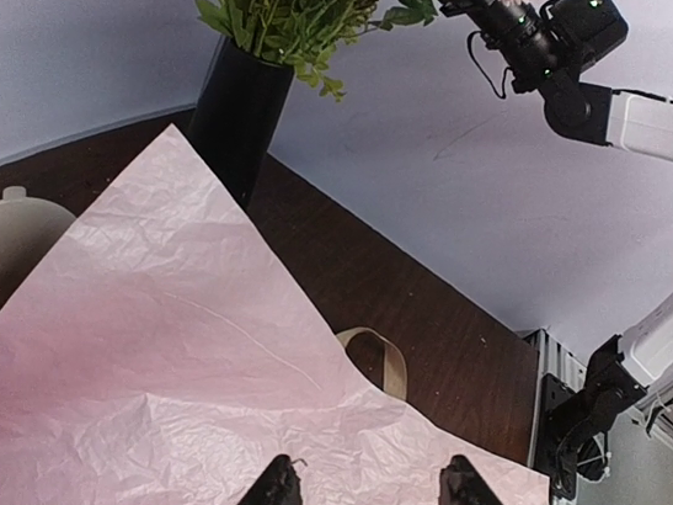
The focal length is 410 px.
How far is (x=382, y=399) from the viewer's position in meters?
0.383

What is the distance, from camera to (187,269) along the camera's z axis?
215 mm

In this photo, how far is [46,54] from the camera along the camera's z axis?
0.376 meters

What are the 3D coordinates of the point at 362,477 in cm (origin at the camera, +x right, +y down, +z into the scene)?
(2.0, 19.3, 31.9)

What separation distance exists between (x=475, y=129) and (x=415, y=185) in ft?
0.428

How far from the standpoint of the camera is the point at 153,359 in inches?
9.49

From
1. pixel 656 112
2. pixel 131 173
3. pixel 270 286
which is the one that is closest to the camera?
pixel 131 173

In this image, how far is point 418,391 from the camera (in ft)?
1.399

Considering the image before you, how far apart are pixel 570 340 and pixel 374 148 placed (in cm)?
46.6

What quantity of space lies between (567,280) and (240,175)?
512 mm

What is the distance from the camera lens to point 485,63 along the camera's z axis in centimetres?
51.2

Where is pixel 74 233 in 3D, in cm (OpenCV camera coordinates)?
(-12.4, -0.9, 16.9)

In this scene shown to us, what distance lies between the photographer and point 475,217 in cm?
61.3

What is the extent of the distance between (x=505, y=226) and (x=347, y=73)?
0.341 m

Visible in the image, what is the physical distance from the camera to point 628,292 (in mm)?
545

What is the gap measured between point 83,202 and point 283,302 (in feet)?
0.996

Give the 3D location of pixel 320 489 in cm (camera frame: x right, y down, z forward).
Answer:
(-1.6, 19.0, 29.6)

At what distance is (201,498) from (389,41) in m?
0.603

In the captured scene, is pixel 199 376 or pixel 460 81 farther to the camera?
pixel 460 81

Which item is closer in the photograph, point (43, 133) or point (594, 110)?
point (594, 110)

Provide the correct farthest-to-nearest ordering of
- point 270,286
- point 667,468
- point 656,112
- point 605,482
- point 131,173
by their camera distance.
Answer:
point 667,468 > point 605,482 > point 656,112 > point 270,286 > point 131,173

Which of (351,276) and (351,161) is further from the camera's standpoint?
(351,161)

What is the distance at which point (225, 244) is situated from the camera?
0.228 m
